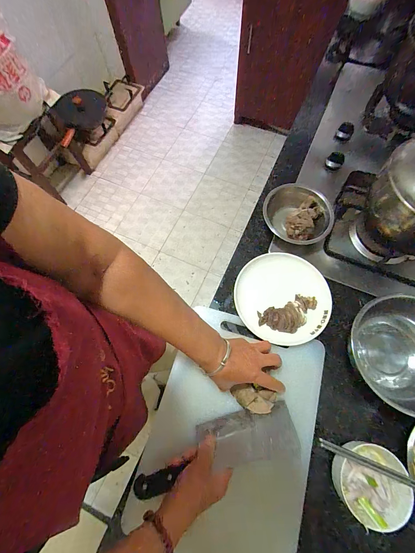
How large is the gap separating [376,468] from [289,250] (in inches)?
15.75

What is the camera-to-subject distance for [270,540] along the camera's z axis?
0.388 m

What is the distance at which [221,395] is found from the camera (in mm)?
481

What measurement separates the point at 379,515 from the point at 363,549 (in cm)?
7.0

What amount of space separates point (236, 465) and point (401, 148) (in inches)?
23.78

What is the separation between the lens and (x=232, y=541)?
391 mm

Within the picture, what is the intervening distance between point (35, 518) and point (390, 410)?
52.8 centimetres

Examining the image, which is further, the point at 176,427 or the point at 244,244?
the point at 244,244

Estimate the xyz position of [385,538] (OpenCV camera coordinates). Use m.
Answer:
(0.274, 0.403, 0.396)

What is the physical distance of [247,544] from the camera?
1.278 ft

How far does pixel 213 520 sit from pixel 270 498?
0.305 ft

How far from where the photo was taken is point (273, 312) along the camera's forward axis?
0.510m

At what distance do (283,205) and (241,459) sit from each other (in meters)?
0.511

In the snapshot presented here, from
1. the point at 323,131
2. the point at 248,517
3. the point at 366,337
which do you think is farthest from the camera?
the point at 323,131

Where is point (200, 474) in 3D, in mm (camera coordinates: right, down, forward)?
(-11, 294, 382)

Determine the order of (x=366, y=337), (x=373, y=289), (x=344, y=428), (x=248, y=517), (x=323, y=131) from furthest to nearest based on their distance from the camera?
1. (x=323, y=131)
2. (x=373, y=289)
3. (x=366, y=337)
4. (x=344, y=428)
5. (x=248, y=517)

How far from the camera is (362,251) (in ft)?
1.891

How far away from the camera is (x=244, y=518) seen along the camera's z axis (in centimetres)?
39.6

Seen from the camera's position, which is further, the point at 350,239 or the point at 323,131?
the point at 323,131

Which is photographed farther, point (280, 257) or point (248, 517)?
point (280, 257)

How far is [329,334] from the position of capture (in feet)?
1.696

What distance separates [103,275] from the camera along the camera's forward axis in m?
0.294

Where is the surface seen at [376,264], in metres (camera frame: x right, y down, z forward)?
(0.368, -0.027, 0.559)
